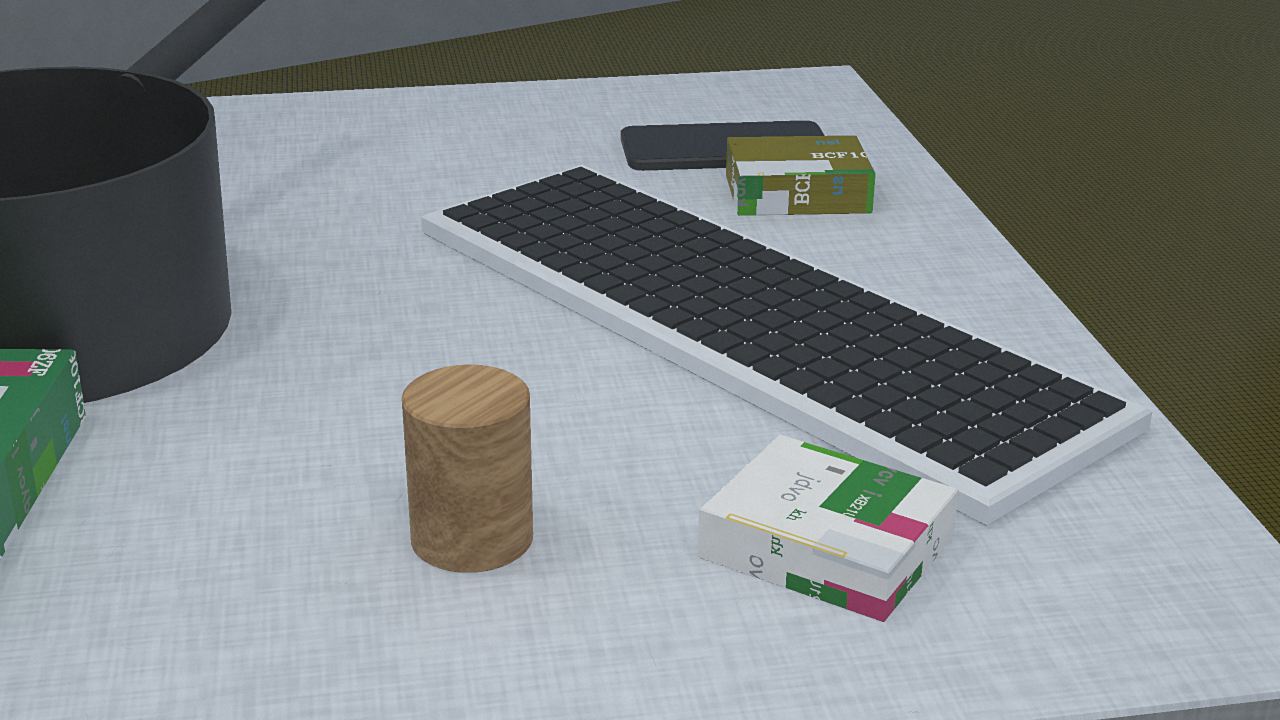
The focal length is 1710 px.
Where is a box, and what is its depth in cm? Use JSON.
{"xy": [799, 175], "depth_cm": 107.8}
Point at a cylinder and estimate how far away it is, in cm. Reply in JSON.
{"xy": [468, 467], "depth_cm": 71.5}
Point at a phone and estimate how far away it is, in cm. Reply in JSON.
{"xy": [698, 142], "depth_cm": 118.1}
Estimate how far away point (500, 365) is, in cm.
90.9
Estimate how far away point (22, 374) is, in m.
0.815
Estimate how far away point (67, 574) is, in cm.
73.8
